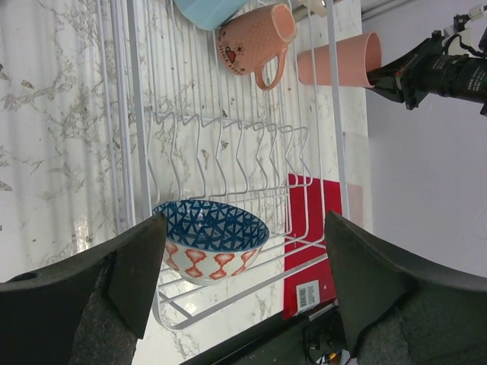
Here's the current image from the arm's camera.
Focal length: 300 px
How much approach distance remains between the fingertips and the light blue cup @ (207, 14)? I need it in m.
About 0.290 m
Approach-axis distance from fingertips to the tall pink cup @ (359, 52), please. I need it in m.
About 0.371 m
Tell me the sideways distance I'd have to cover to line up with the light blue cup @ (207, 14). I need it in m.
0.045 m to the left
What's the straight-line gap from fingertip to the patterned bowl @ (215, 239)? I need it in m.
About 0.198 m
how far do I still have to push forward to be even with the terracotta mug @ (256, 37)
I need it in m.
About 0.270 m
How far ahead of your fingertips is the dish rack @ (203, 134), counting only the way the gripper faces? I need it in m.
About 0.218 m
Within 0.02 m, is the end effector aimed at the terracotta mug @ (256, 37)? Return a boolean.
False
